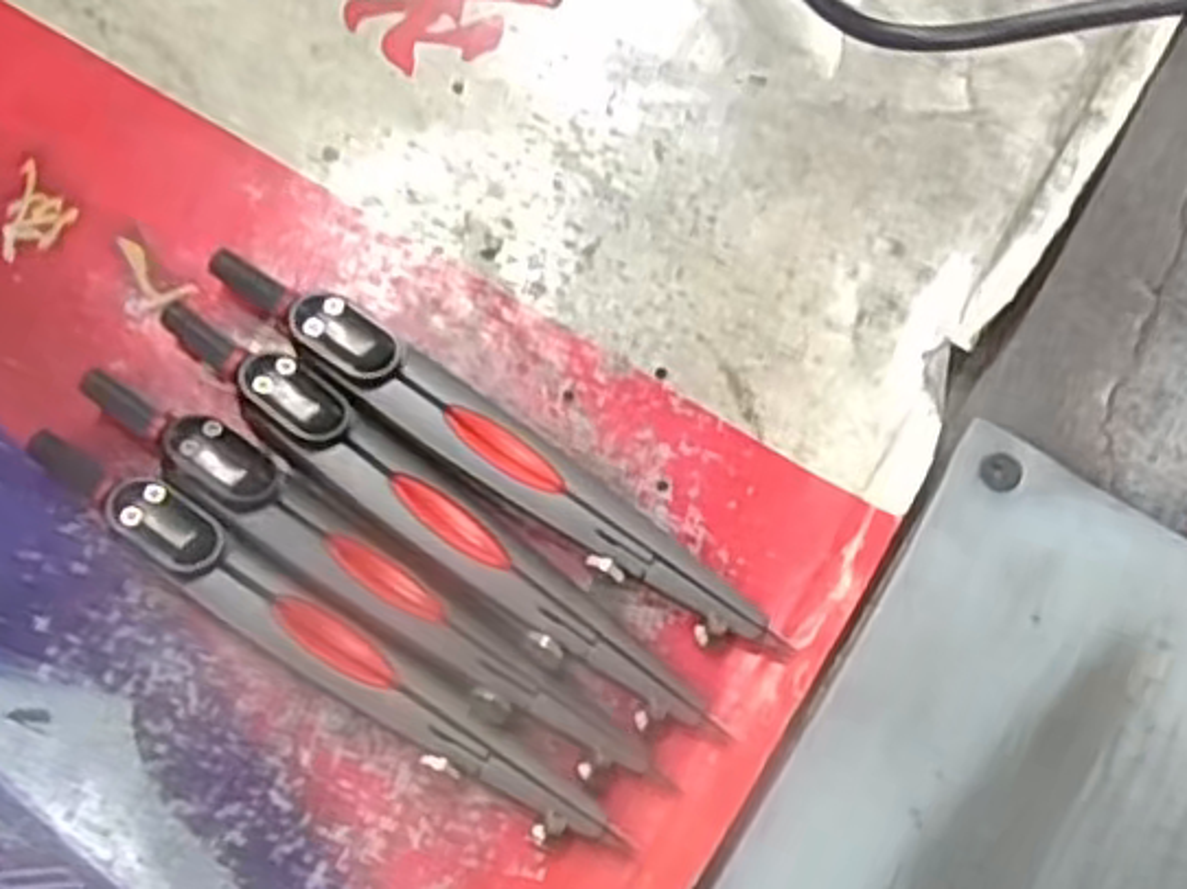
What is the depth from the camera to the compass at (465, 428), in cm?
23.7
